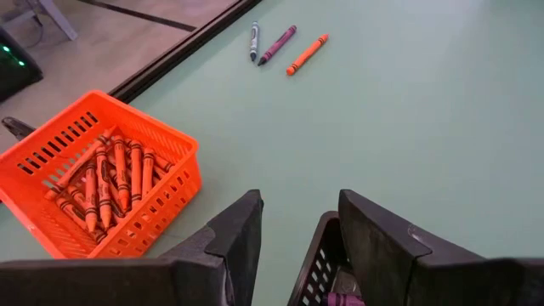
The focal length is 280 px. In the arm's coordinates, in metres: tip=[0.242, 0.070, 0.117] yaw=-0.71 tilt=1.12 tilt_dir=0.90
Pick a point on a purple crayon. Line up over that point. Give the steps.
Purple crayon: pixel (291, 30)
Where the gripper would land: (302, 252)
Gap right in the image ≈ 0.006 m (measured in the arm's xy plane; from this camera angle, the point appears left of the landing spot)
Gap up in the image ≈ 0.301 m
Image right, in the arm's axes = (cos(yaw), sin(yaw)) = (cos(-0.71), sin(-0.71)) = (0.758, -0.652)
Image up, in the arm's axes = (-sin(yaw), cos(yaw)) = (0.652, 0.758)
Move = gap right * image right + gap up * image up = 0.006 * (0.758, -0.652) + 0.301 * (0.652, 0.758) = (0.201, 0.224) m
Goal = tip + move = (0.242, 0.070) + (0.201, 0.224) = (0.443, 0.294) m
Length of the move = sqrt(0.201^2 + 0.224^2) = 0.301 m
Already lined up (within 0.02 m)? 0.301 >= 0.02, so no
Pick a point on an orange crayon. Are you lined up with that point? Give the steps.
Orange crayon: pixel (304, 56)
Where the gripper would land: (302, 252)
Gap right in the image ≈ 0.019 m
Gap up in the image ≈ 0.242 m
Image right, in the arm's axes = (cos(yaw), sin(yaw)) = (cos(-0.71), sin(-0.71)) = (0.758, -0.652)
Image up, in the arm's axes = (-sin(yaw), cos(yaw)) = (0.652, 0.758)
Move = gap right * image right + gap up * image up = 0.019 * (0.758, -0.652) + 0.242 * (0.652, 0.758) = (0.172, 0.171) m
Goal = tip + move = (0.242, 0.070) + (0.172, 0.171) = (0.414, 0.241) m
Length of the move = sqrt(0.172^2 + 0.171^2) = 0.243 m
Lined up (within 0.02 m)? 0.243 >= 0.02, so no
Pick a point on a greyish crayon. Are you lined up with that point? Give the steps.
Greyish crayon: pixel (253, 25)
Where the gripper would land: (302, 252)
Gap right in the image ≈ -0.044 m
Gap up in the image ≈ 0.323 m
Image right, in the arm's axes = (cos(yaw), sin(yaw)) = (cos(-0.71), sin(-0.71)) = (0.758, -0.652)
Image up, in the arm's axes = (-sin(yaw), cos(yaw)) = (0.652, 0.758)
Move = gap right * image right + gap up * image up = -0.044 * (0.758, -0.652) + 0.323 * (0.652, 0.758) = (0.177, 0.274) m
Goal = tip + move = (0.242, 0.070) + (0.177, 0.274) = (0.419, 0.344) m
Length of the move = sqrt(0.177^2 + 0.274^2) = 0.326 m
Lined up (within 0.02 m)? 0.326 >= 0.02, so no
